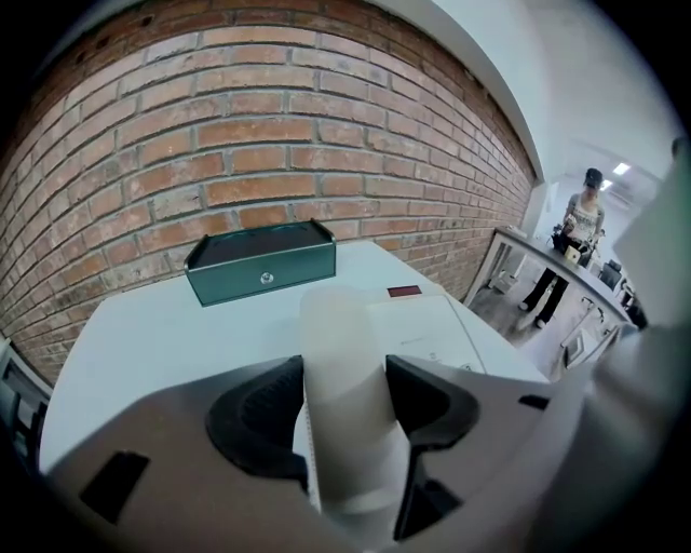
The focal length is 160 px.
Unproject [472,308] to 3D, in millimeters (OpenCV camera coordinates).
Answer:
(1259, 310, 1364)

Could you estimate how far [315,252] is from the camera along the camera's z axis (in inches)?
10.66

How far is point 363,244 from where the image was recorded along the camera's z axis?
1.500 feet

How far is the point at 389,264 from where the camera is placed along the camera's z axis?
372 millimetres

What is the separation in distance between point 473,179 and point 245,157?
34.81 inches

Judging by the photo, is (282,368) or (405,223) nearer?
(282,368)

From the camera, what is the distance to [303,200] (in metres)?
0.35

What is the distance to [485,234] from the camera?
91.2cm

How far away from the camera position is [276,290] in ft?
0.89

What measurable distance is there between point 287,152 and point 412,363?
396 mm

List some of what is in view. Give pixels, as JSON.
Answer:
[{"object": "handset", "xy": [337, 314]}]

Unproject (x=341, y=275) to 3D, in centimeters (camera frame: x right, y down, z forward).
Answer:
(-0.7, -0.2, 32.0)

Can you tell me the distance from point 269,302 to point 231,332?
73mm

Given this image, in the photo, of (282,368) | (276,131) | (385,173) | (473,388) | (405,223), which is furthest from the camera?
(405,223)

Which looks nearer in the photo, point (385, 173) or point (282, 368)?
point (282, 368)

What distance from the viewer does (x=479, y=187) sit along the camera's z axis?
2.055 ft

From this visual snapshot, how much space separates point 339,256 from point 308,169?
0.21m

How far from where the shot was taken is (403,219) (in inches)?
20.19
